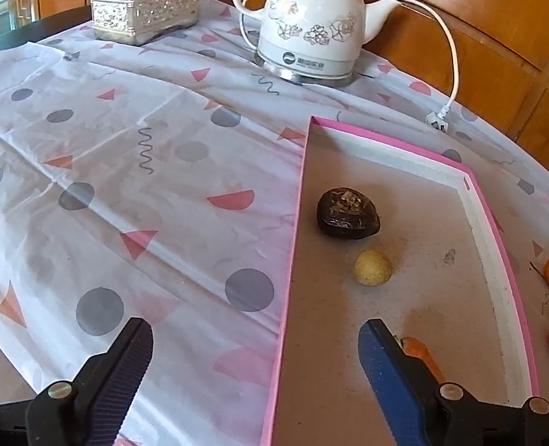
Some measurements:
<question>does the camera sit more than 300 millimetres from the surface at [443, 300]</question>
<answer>No</answer>
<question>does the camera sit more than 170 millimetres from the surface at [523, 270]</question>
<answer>Yes</answer>
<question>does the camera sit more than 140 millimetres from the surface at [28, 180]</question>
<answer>Yes</answer>
